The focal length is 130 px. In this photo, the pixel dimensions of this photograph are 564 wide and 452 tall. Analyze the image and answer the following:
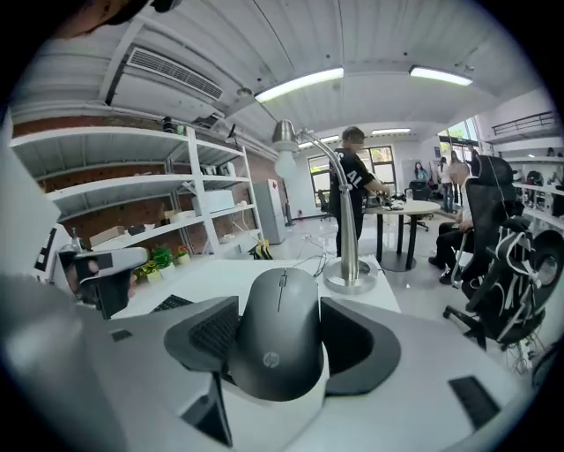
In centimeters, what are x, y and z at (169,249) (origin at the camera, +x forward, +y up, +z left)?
(97.1, -15.9, 96.1)

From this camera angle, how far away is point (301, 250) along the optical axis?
8.755ft

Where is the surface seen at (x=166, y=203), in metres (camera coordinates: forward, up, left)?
(1.392, 0.356, 1.453)

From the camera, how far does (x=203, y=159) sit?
5.555 feet

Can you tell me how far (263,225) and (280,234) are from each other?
48.7cm

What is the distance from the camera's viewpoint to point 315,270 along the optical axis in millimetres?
428

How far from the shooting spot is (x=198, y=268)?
2.060 feet

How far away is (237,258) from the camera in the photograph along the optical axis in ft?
7.636

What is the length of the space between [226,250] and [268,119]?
3077 millimetres

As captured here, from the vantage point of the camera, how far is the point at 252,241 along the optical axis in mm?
3071

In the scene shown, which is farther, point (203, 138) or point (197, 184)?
point (203, 138)

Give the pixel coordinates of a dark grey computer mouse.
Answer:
[274, 343]

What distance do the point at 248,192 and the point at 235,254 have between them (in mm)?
1576

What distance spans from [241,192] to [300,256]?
193.8cm

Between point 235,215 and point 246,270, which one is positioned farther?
point 235,215

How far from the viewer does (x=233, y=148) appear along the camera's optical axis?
2.713m

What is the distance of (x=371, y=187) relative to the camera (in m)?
1.097

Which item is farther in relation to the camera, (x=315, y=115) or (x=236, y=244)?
(x=315, y=115)
